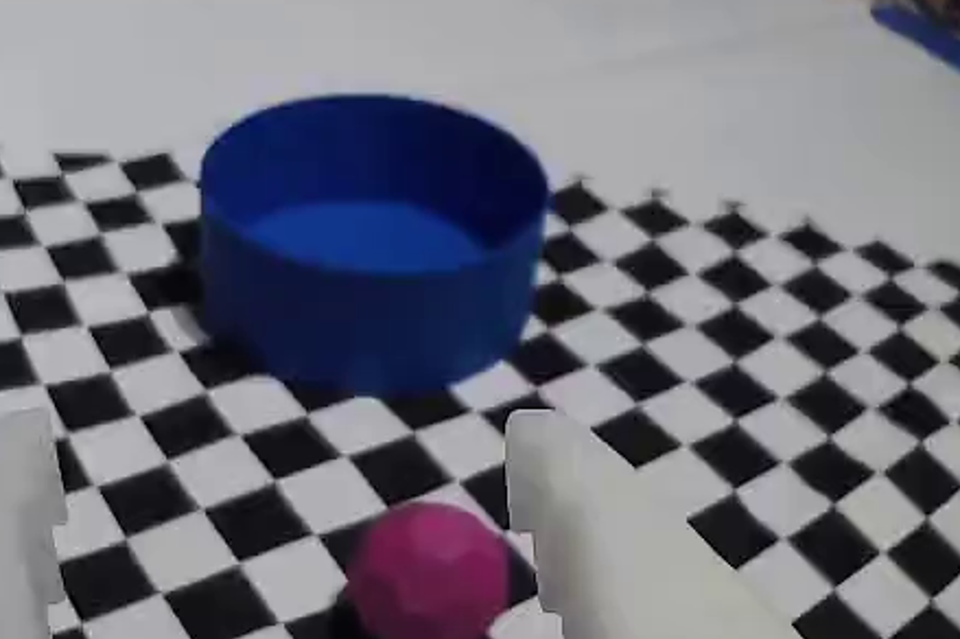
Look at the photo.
Q: To centre the checkered cloth at column 812, row 392 in the frame, would a right or left pan of the camera help?
A: right
Q: Which would be harder to squeeze onto a nearly full shelf, the pink ball or the round blue shallow box at column 375, row 222?
A: the round blue shallow box
Q: To describe the pink ball compared to the round blue shallow box at column 375, row 222 in real life, which word is inaccurate, bigger or smaller?
A: bigger
